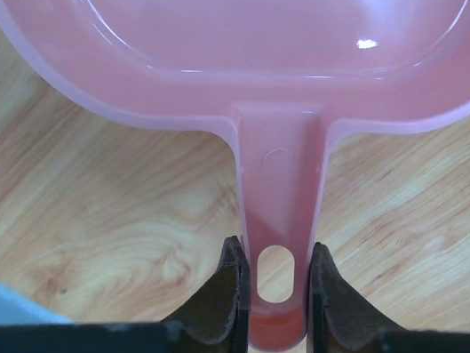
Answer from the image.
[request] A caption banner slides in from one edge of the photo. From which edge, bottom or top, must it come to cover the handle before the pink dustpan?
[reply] bottom
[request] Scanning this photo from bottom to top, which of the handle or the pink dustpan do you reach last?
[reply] the pink dustpan
